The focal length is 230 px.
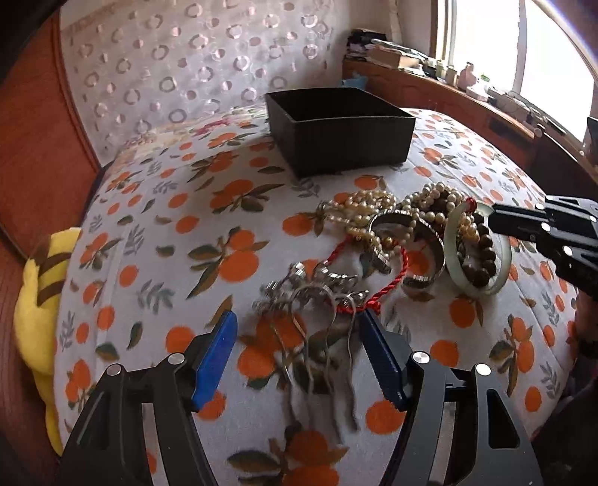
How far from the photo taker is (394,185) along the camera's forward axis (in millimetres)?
199

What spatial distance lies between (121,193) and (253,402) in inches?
11.25

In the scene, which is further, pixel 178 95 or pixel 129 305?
pixel 178 95

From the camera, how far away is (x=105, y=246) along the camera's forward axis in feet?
0.557

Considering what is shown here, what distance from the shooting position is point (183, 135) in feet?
3.153

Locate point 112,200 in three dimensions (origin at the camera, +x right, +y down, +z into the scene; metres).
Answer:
(-0.240, -0.070, 0.218)

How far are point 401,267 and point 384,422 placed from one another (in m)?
0.098

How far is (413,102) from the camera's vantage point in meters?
1.222

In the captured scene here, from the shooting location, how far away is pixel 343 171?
212 mm

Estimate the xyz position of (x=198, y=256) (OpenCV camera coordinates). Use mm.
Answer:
(-74, 1, 158)

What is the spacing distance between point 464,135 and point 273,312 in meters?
0.445

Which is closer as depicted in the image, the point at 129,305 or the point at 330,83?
the point at 129,305

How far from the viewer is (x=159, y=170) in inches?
9.61

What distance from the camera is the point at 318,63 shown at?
1573mm

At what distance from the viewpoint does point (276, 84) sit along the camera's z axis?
165.0cm

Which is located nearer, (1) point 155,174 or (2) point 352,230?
(2) point 352,230

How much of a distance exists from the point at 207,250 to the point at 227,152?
153 millimetres

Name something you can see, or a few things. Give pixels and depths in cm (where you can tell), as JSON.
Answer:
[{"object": "open black box", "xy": [340, 127], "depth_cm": 17.0}, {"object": "yellow plush", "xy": [37, 299]}, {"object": "red cord", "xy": [396, 280]}, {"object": "silver bangle", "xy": [429, 238]}, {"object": "pale green jade bangle", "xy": [502, 269]}, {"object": "cluttered wooden shelf", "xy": [448, 86], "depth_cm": 98.1}]
